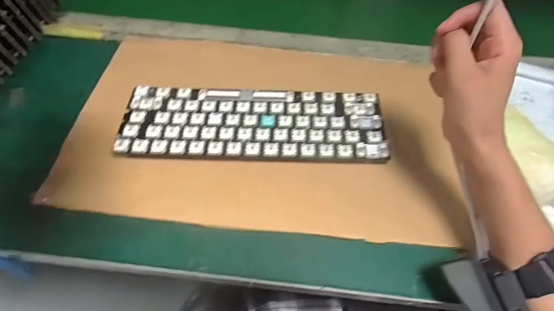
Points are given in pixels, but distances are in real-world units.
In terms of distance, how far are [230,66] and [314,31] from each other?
2.143ft

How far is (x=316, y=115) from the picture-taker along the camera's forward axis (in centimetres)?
37.8

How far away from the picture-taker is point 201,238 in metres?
0.319

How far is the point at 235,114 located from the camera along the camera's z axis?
0.378 metres

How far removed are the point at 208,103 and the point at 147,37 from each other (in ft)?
0.539

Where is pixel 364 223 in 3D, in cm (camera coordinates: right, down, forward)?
(8.3, 6.5, 32.3)

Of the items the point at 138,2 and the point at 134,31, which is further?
the point at 138,2

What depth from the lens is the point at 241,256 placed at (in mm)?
316

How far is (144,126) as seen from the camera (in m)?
0.367

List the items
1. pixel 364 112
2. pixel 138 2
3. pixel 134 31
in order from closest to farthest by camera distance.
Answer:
pixel 364 112 → pixel 134 31 → pixel 138 2

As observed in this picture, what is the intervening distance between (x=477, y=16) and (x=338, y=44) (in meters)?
0.244

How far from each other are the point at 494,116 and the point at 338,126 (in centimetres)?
15.3

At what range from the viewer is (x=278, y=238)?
0.318m

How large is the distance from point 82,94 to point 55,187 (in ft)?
0.429

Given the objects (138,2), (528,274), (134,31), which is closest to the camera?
(528,274)

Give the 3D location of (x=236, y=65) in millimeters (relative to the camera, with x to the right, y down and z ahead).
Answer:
(-53, -119, 451)

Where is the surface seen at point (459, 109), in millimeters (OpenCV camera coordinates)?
(137, -35, 253)

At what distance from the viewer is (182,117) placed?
0.374m

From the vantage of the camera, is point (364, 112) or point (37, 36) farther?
point (37, 36)

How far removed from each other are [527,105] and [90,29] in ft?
1.909

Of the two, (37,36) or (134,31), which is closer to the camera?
(37,36)

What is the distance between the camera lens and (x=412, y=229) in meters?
0.316

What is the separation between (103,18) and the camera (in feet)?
1.653
